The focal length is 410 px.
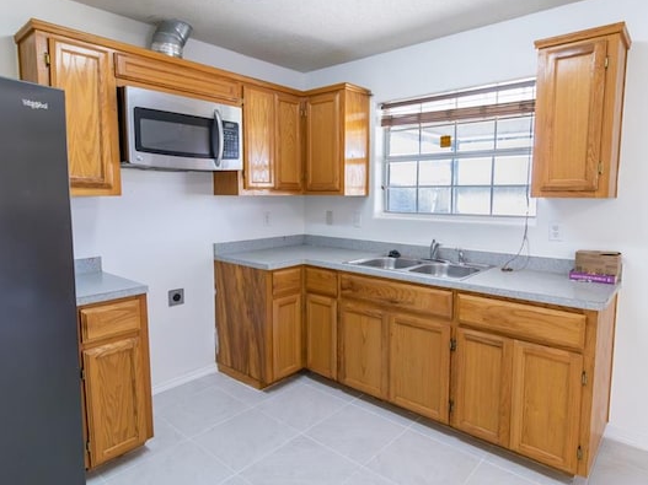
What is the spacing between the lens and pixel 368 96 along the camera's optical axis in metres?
3.27

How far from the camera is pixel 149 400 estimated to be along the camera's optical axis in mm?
2221

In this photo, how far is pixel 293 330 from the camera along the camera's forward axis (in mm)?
3022

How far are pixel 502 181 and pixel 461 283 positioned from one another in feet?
3.08

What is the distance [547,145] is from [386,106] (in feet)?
4.64

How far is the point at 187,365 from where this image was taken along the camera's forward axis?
3101 millimetres

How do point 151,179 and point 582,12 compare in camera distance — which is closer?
point 582,12

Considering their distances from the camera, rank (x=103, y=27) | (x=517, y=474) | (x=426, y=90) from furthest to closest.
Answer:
1. (x=426, y=90)
2. (x=103, y=27)
3. (x=517, y=474)

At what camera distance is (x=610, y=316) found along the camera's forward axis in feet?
7.08

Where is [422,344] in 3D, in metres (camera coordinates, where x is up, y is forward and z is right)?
(-0.60, 2.43, 0.58)

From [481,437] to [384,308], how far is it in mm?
874

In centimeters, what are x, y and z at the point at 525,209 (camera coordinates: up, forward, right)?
(22, 263, 130)

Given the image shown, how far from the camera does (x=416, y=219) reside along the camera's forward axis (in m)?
3.09

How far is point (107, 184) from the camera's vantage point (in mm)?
2245

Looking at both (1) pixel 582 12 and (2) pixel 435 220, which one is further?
(2) pixel 435 220

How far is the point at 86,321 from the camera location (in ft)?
6.37

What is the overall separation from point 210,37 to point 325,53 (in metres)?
0.87

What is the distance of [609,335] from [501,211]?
97cm

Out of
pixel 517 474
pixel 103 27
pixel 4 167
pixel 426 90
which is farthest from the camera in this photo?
pixel 426 90

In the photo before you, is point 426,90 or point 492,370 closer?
point 492,370

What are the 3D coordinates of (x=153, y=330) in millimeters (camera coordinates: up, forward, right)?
(-609, 2882, -1178)

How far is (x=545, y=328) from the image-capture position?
196 centimetres

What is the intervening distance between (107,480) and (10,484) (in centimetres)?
60
